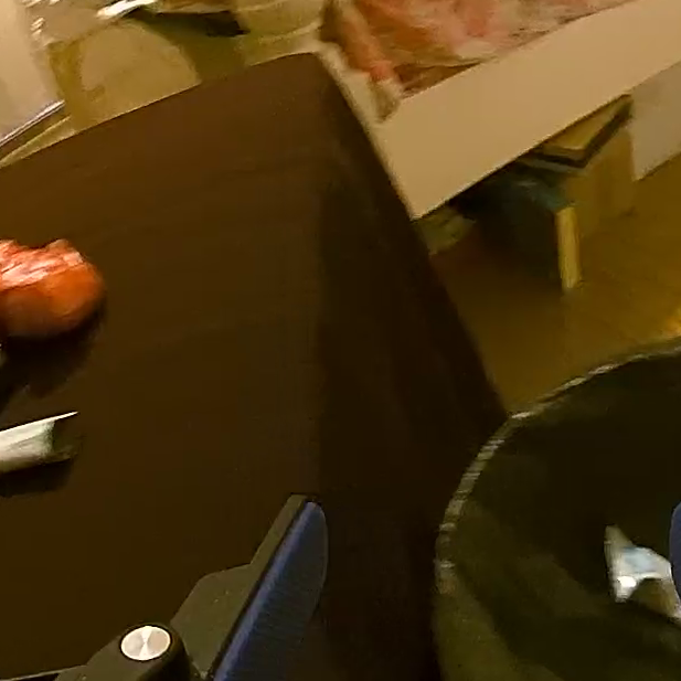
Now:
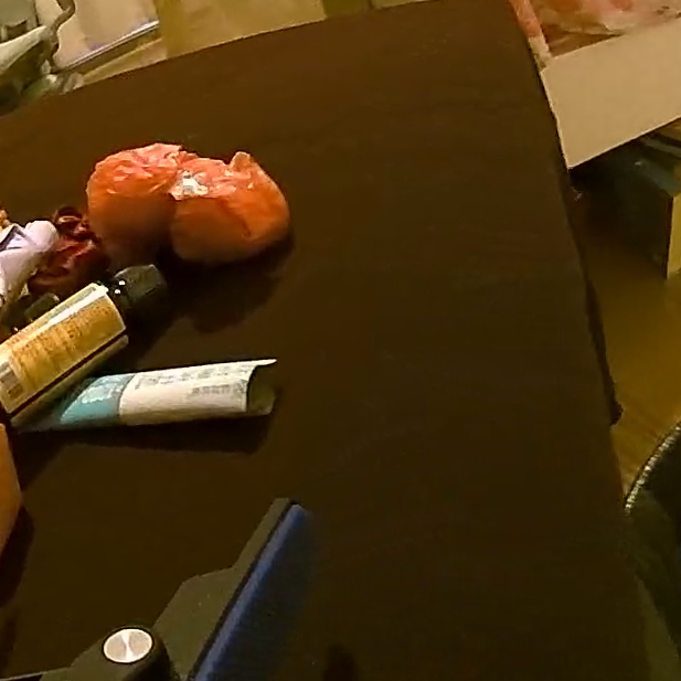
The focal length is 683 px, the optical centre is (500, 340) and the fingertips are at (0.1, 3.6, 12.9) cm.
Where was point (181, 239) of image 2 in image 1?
[12, 322]
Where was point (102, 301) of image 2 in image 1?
out of view
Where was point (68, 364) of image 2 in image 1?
out of view
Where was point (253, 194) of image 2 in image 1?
[62, 277]
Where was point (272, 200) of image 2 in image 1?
[79, 279]
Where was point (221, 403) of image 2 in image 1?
[32, 452]
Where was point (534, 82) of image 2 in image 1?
[340, 134]
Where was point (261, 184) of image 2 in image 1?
[70, 267]
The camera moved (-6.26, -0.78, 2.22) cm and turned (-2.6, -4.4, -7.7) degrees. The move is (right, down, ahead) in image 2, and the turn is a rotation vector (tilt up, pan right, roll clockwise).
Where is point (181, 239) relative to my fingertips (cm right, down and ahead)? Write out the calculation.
In image 1: (12, 322)
Lens distortion: too large to triangulate
Estimated depth ≈ 20.1 cm
Right of the camera ≈ -10.3 cm
Down from the camera ≈ -3.3 cm
From the fingertips = (right, down, depth) - fingertips = (-10.3, -3.3, 20.1) - (0.1, 3.6, 12.9) = (-10.4, -6.9, 7.2) cm
Between the fingers? no
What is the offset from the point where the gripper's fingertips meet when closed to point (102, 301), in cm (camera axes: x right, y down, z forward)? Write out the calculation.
In image 1: out of view, so can't triangulate
Estimated depth ≈ 18.1 cm
Right of the camera ≈ -12.1 cm
Down from the camera ≈ -1.2 cm
From the fingertips = (right, down, depth) - fingertips = (-12.1, -1.2, 18.1) - (0.1, 3.6, 12.9) = (-12.2, -4.8, 5.2) cm
Between the fingers? no
